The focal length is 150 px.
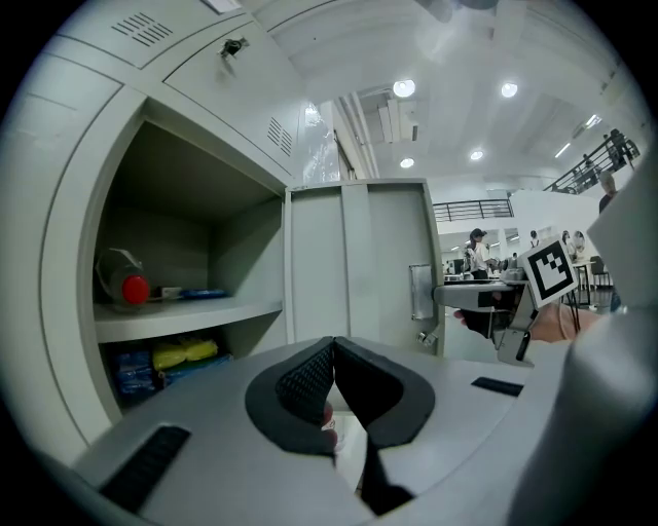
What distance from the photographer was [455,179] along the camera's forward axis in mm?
4567

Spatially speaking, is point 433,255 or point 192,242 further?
point 192,242

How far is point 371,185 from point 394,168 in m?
6.114

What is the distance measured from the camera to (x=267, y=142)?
0.676 feet

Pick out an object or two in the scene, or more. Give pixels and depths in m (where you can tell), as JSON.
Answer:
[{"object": "red-capped container", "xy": [128, 288]}, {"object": "door", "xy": [360, 268], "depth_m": 0.238}, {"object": "shelf", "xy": [189, 314]}]

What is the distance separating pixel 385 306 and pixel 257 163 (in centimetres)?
28.9

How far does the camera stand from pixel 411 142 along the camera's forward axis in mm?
3642

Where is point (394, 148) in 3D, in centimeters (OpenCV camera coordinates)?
(198.9, -357.2, 399.8)

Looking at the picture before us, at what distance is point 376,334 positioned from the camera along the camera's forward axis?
0.745ft

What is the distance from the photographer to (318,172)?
19.34 inches

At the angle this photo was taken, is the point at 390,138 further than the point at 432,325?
Yes

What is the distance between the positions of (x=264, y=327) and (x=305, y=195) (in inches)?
11.34

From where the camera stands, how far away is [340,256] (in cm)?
24.7

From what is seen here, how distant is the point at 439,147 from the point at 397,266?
19.570 feet

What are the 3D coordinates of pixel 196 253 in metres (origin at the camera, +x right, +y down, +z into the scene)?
(-0.427, -0.030, 0.406)

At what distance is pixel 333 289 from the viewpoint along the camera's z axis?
246 mm

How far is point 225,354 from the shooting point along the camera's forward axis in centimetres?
34.9

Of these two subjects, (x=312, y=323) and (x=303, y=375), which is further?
(x=312, y=323)
